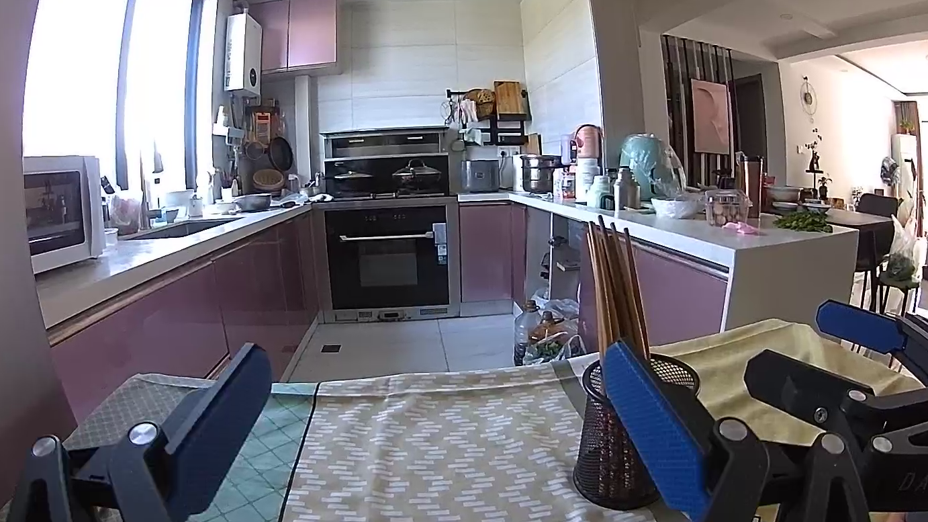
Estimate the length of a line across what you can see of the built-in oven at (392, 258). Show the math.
Actual size: about 84.5 cm
Endpoints: (321, 262), (458, 256)
Size in pixels = sqrt((458 - 321)^2 + (262 - 256)^2) = 137 px
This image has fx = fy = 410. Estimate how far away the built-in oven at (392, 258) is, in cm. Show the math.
Depth = focal length * actual size / size in pixels = 410 * 84.5 / 137 = 252.9 cm
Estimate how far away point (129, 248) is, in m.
0.891
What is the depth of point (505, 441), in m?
0.329
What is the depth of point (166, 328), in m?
0.792
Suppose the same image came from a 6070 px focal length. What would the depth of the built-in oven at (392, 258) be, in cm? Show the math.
Depth = focal length * actual size / size in pixels = 6070 * 84.5 / 137 = 3743.9 cm
